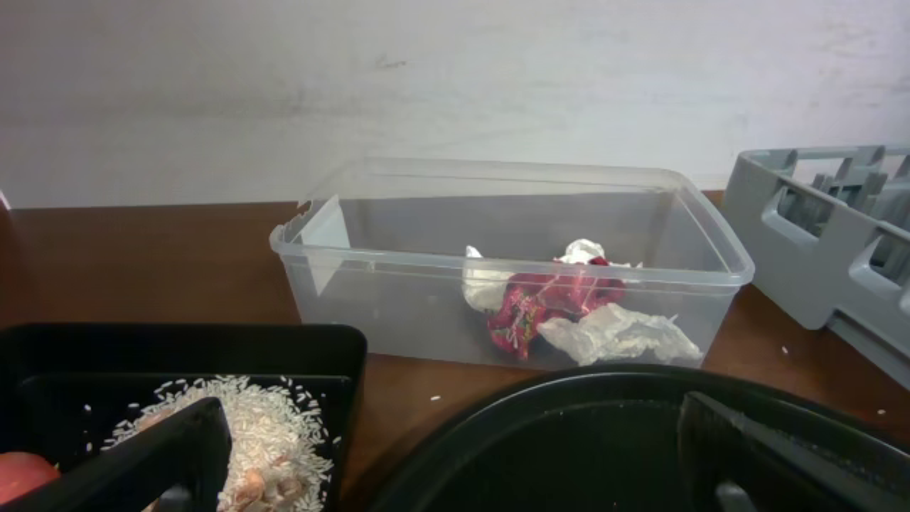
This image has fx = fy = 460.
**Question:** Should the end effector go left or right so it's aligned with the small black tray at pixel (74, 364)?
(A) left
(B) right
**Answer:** A

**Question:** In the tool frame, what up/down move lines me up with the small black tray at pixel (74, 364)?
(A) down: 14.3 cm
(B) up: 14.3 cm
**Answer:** A

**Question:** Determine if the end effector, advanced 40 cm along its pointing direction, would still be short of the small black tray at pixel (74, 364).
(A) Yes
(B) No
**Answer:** B

